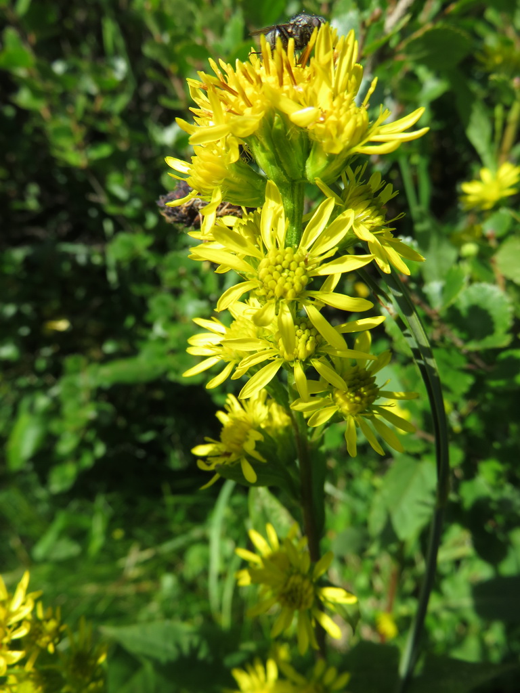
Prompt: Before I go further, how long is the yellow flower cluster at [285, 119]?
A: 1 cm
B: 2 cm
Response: B

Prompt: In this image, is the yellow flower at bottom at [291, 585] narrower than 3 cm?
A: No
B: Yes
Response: B

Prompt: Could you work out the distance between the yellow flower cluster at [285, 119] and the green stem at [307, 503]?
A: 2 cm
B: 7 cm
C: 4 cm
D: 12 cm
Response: C

